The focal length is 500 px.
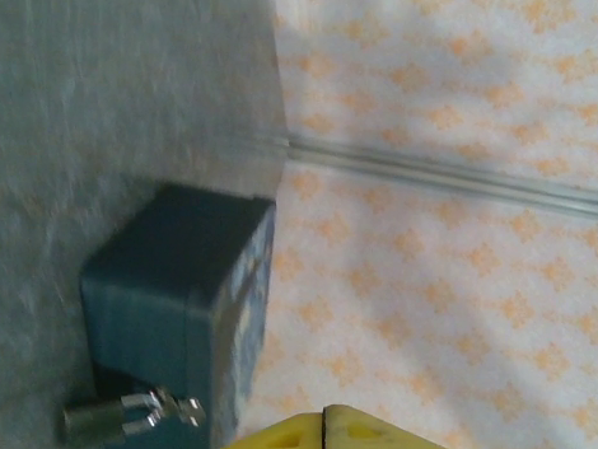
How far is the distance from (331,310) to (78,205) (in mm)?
570

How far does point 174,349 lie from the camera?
27.1cm

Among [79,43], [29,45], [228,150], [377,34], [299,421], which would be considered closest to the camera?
[299,421]

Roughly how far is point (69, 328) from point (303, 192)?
615 mm

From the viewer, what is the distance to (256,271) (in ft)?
1.099

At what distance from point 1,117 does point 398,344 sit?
661mm

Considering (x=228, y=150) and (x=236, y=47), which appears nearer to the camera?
(x=236, y=47)

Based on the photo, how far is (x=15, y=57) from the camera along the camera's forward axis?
0.641ft

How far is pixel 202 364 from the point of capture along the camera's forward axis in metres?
0.271

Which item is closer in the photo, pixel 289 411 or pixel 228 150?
pixel 228 150

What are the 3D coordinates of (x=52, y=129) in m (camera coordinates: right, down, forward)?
(-0.107, -0.041, 0.224)

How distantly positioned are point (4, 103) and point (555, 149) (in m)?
0.718

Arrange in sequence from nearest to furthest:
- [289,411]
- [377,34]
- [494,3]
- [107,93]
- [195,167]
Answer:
[107,93], [195,167], [494,3], [377,34], [289,411]

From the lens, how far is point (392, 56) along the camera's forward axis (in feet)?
2.055

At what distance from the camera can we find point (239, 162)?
0.533 meters

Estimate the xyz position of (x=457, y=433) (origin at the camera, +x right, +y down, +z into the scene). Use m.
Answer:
(0.232, 0.306, 0.705)

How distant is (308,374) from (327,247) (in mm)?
205

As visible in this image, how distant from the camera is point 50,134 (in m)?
0.223

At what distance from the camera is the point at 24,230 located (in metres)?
0.218

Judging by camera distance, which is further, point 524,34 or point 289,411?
point 289,411

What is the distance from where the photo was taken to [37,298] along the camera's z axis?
0.234 meters

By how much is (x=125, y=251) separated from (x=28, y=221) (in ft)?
0.219

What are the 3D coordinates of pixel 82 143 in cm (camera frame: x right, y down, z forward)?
(-10.4, -3.9, 24.8)
